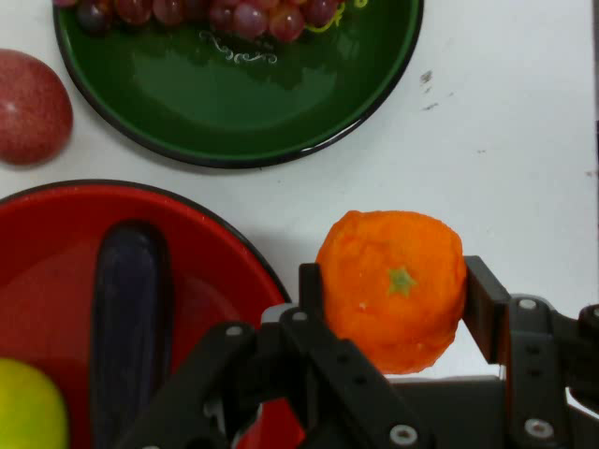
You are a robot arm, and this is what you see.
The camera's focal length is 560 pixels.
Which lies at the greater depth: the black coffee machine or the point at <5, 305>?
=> black coffee machine not visible
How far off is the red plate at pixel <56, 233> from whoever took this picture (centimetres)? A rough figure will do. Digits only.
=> 33
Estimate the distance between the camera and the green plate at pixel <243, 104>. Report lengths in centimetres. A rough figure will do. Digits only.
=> 35
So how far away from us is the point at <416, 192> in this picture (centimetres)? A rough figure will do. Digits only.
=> 35
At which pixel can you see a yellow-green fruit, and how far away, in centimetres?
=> <28, 408>, 27 cm
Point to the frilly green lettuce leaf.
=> not in the image
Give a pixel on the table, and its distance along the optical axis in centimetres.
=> <524, 150>, 36 cm
